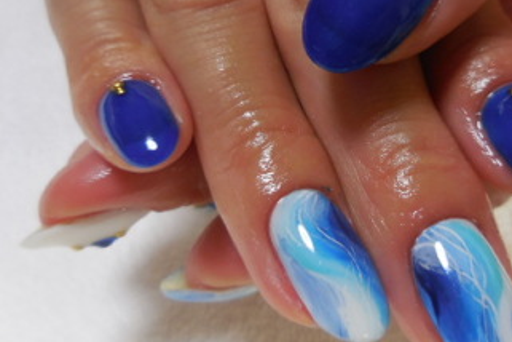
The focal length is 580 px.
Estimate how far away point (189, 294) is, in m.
0.104
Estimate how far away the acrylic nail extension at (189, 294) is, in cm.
10.6
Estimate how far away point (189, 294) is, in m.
0.104
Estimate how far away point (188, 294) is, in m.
0.104
